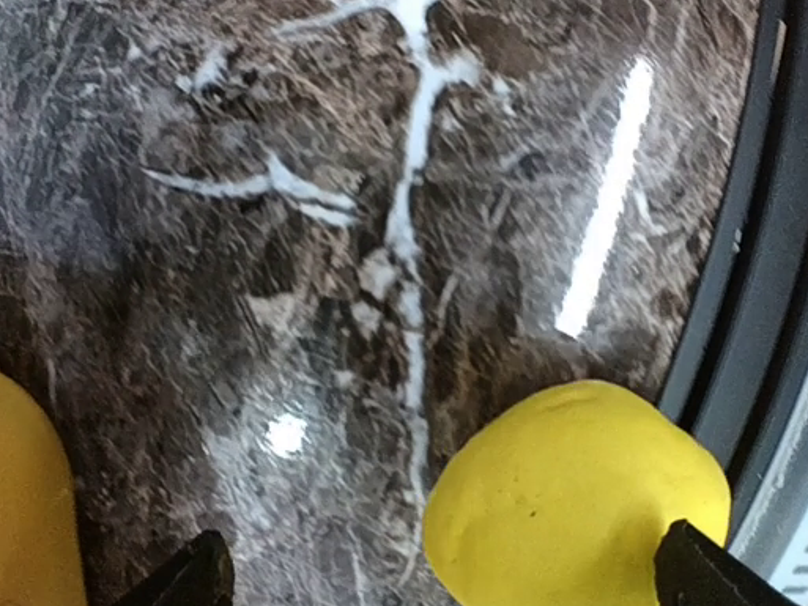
Where does the small yellow plastic lemon at 550,513 sit laterally compared with the fingertips?
right: 0.9 in
How far away along the pointing direction is the small yellow plastic lemon at 550,513 from the gripper fingertips?
0.6 in
